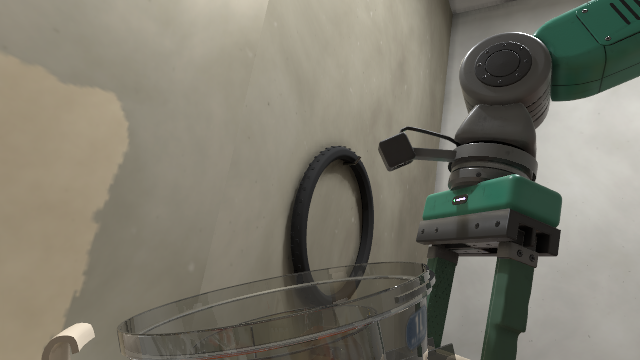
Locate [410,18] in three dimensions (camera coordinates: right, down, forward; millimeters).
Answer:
(429, -766, 1922)

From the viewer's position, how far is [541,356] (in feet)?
6.15

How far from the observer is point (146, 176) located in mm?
715

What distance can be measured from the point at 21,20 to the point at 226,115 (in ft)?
1.26

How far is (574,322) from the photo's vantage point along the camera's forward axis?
1.85 m

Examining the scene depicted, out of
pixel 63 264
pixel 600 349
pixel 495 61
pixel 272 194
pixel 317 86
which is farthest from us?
pixel 600 349

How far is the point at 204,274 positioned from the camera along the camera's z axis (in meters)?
0.82

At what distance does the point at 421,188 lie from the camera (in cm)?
215.5

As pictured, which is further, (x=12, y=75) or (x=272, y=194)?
(x=272, y=194)

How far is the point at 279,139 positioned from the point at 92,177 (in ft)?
1.58

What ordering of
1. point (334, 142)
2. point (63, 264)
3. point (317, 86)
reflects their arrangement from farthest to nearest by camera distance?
point (334, 142)
point (317, 86)
point (63, 264)

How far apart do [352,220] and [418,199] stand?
2.614 feet

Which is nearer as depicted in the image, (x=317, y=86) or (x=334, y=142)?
(x=317, y=86)

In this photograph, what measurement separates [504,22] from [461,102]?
1.822ft

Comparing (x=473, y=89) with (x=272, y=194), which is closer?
(x=473, y=89)

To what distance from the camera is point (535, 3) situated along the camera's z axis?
2.40 metres

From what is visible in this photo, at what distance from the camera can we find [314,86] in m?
1.18

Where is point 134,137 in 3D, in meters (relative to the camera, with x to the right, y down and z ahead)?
(-0.319, -0.073, 0.696)

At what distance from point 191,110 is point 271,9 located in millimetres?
369

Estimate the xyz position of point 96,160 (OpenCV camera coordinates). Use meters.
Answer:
(-0.355, -0.031, 0.643)

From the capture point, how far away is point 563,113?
2136 mm

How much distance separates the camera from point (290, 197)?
1.08 meters

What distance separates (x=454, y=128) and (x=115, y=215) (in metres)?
2.14
